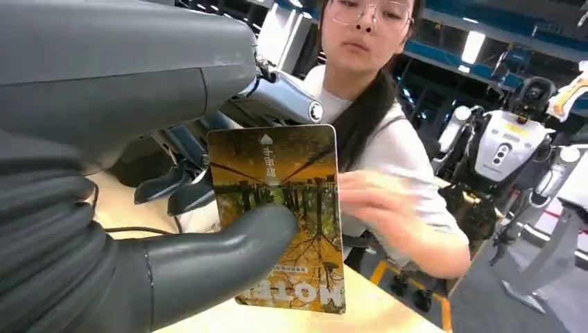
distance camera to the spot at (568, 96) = 61.4 in
